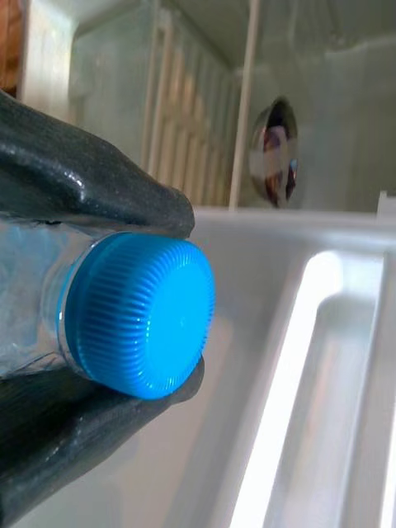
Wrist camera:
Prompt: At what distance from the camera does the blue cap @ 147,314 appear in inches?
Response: ~2.3in

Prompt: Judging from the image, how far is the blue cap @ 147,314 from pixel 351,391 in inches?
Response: ~5.2in

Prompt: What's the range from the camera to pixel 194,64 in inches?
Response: ~23.6in

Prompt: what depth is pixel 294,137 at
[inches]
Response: ~21.9in

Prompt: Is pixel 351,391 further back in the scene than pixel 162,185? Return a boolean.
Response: True

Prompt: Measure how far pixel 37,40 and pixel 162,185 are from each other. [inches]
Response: ~28.6in

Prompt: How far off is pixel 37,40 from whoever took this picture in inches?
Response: ~24.2in

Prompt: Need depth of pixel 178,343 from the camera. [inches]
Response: ~2.7in

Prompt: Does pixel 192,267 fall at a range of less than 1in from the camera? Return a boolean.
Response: False

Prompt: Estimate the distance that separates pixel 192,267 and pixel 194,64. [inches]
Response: ~25.0in

